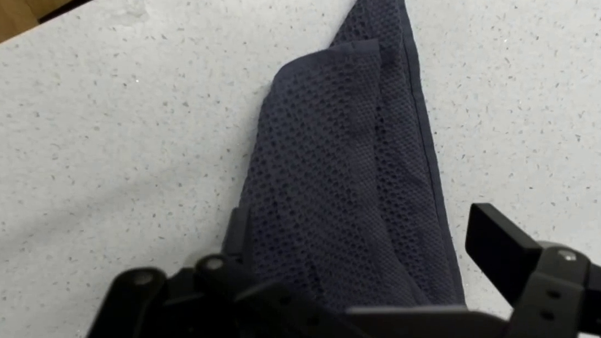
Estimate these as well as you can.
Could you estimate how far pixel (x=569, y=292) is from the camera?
It's about 93 mm away.

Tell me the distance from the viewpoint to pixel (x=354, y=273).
That's 267 mm.

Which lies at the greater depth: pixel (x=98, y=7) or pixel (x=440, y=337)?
Pixel (x=98, y=7) is the farther one.

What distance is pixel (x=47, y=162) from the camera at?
241 mm, roughly.

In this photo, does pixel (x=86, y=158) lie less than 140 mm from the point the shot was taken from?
nope

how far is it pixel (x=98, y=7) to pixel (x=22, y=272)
Straight line: 174 mm.

